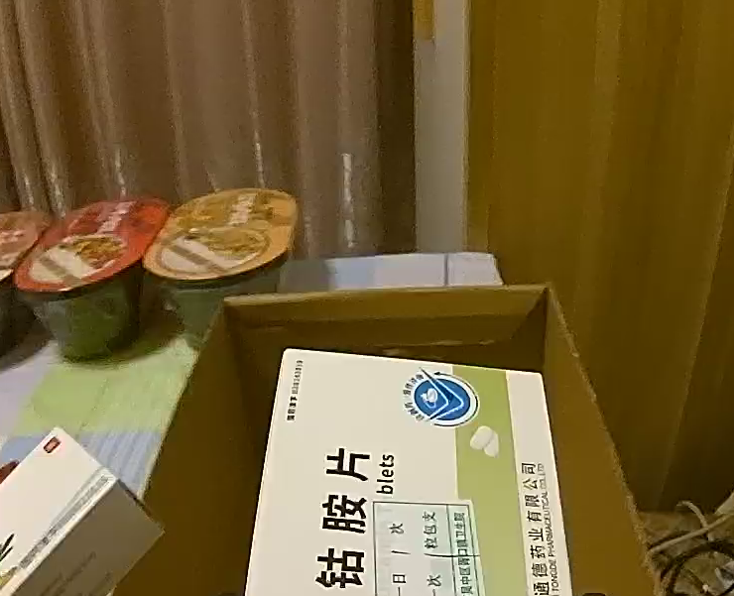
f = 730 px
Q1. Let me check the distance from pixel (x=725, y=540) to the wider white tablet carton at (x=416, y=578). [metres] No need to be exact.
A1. 0.80 metres.

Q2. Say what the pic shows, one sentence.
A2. A medicine carton in an open cardboard box, with lidded food tubs on a checked cloth nearby and a curtain behind.

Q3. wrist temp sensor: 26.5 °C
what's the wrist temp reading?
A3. 26.5 °C

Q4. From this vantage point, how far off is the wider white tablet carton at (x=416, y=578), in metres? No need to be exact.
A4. 0.12 metres.

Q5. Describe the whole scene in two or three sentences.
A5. An open cardboard box holds a white and green medicine carton with Chinese text, and the corner of another white box shows at the lower left. Behind it, food tubs with red and orange lids sit on a checked cloth. A pinkish-brown curtain and a yellowish-brown panel fill the background, with some cables at the lower right.

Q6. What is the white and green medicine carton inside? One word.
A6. Box

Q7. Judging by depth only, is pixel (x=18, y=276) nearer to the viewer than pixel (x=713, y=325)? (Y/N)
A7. Y.

